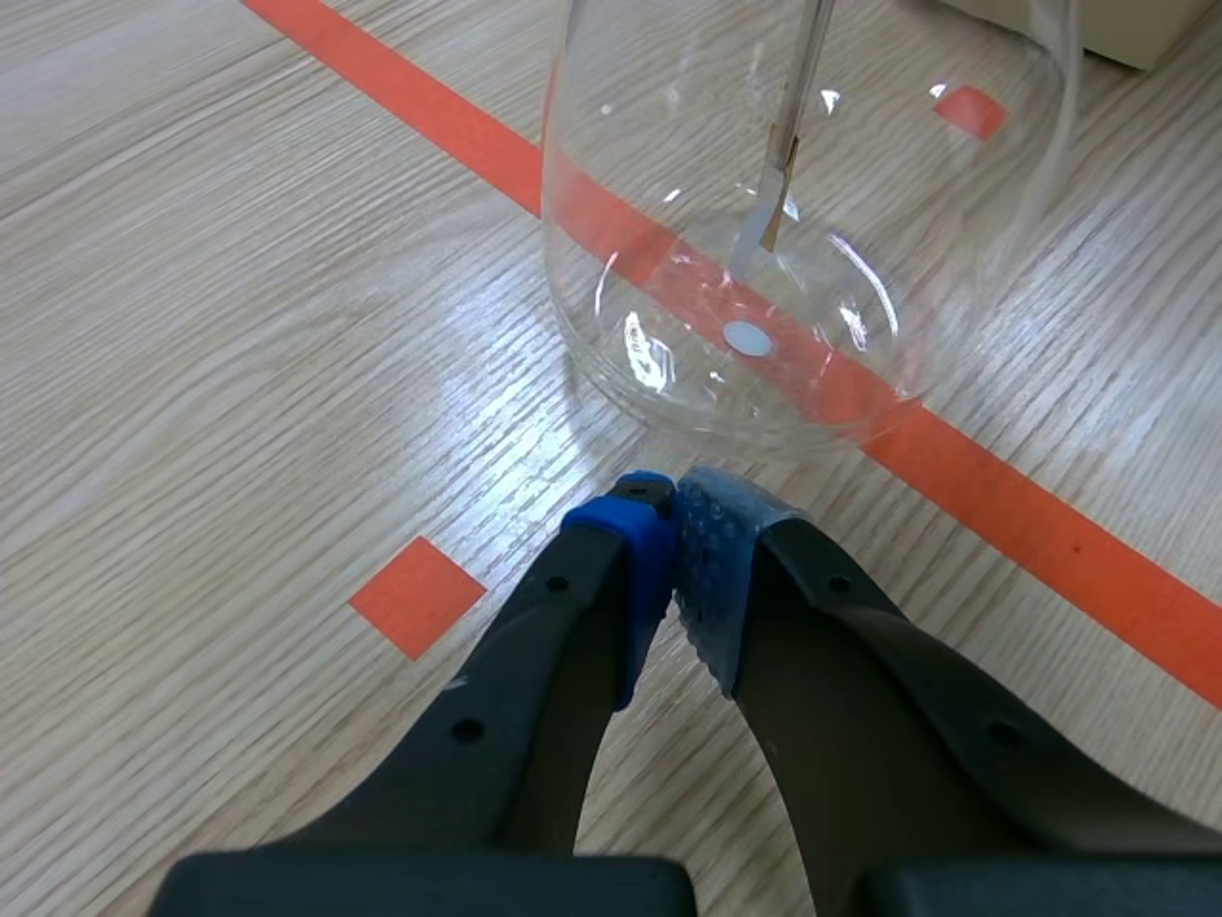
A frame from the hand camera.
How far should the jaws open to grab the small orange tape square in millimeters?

19 mm

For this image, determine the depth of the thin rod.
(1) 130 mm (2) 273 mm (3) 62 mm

(1) 130 mm

